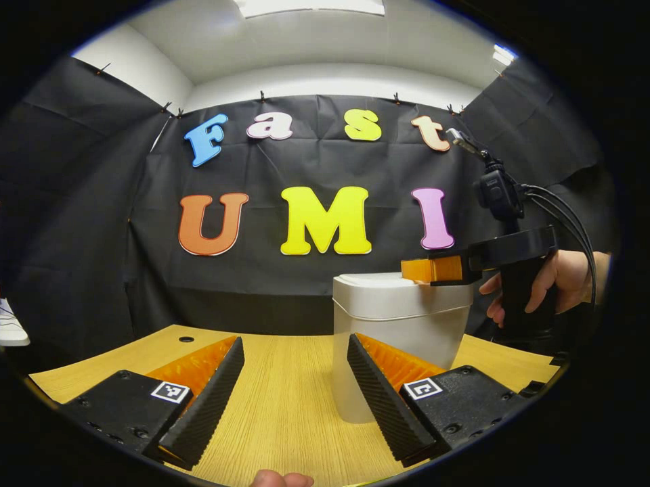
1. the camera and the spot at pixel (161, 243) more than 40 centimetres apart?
Yes
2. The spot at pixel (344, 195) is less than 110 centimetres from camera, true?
Yes
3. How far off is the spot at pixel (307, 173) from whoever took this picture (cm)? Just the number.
82.6
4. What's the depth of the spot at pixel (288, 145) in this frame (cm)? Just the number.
84.2
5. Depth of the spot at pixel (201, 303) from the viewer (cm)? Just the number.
68.1
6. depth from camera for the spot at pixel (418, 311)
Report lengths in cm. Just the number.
22.5
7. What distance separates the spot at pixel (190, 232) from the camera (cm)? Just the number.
72.8
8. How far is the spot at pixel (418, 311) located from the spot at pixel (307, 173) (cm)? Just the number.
74.7
